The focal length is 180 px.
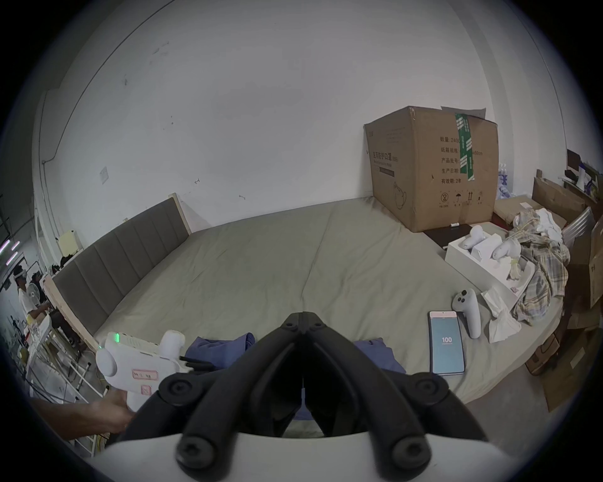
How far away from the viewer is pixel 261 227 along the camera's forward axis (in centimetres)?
103.9

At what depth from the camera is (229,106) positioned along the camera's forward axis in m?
0.926

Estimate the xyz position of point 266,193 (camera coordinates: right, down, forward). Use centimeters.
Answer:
(-24.4, -34.1, 121.8)

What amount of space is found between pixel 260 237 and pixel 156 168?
3.978 feet

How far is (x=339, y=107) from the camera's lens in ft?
3.010

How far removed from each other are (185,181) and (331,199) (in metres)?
1.152

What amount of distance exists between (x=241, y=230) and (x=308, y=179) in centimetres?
56.0

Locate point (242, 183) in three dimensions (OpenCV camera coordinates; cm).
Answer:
(-41.8, -41.4, 119.1)

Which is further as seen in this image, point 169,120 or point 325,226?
point 169,120

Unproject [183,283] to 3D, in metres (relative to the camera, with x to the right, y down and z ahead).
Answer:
(-0.514, 0.186, 0.656)

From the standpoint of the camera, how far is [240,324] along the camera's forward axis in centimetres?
42.6

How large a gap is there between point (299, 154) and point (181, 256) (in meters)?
0.991

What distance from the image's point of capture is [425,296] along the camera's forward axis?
37.1 centimetres

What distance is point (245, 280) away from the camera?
23.54 inches

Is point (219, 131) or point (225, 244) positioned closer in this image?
point (225, 244)

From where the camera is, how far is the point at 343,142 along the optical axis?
103.1cm

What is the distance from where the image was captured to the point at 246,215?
1.299m

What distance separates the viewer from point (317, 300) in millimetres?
454

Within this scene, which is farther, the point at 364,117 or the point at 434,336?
the point at 364,117

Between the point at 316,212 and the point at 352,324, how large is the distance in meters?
0.781

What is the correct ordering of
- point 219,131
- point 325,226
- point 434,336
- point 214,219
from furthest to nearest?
point 214,219
point 219,131
point 325,226
point 434,336

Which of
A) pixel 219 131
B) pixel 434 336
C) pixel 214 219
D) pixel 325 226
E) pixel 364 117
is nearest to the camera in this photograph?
pixel 434 336

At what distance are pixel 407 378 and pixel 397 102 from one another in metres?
1.404
